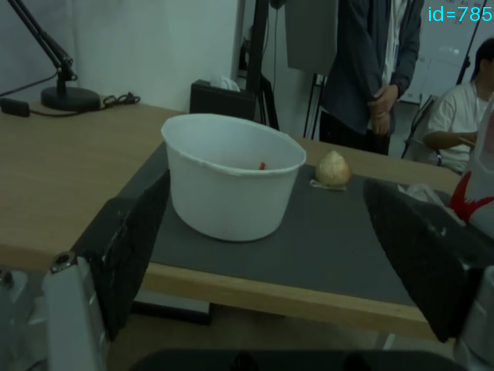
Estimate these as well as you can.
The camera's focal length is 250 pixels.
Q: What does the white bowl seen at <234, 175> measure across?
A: about 18.0 cm
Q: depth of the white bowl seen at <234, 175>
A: about 30.4 cm
